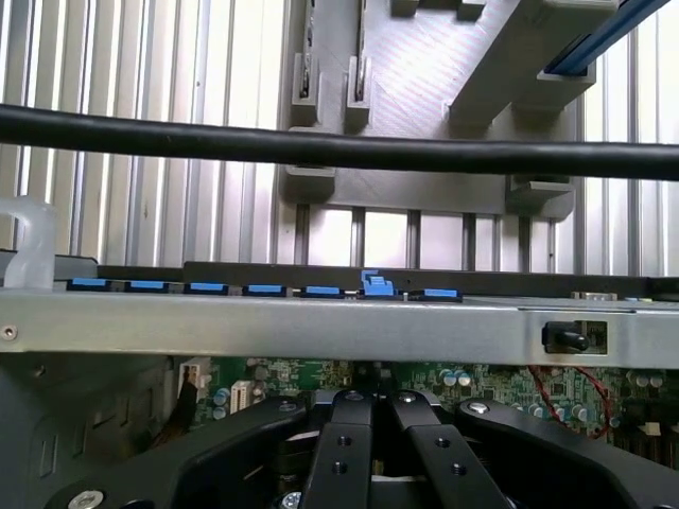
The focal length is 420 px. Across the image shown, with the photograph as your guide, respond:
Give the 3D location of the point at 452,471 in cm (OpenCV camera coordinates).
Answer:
(2.2, 4.0, 7.9)

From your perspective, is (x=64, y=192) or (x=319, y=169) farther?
(x=64, y=192)

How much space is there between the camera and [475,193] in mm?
296

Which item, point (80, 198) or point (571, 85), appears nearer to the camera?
point (571, 85)

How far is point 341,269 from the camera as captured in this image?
0.918ft

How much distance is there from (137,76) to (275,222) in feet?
0.487

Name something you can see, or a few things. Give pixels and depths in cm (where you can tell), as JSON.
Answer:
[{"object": "black cable", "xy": [340, 148]}, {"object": "motherboard", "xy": [477, 383], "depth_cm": 27.1}]

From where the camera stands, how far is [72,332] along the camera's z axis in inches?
4.72

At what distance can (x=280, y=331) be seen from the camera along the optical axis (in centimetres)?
12.1

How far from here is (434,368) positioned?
272mm

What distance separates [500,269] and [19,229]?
342 mm

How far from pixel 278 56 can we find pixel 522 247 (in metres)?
0.225

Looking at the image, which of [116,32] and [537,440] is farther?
[116,32]

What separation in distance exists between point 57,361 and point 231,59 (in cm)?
24.1

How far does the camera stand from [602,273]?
0.298 meters

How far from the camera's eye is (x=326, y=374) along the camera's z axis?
272 millimetres

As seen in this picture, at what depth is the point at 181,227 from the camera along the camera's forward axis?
0.295m

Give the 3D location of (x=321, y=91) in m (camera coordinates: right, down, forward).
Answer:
(-0.012, -0.119, 0.294)
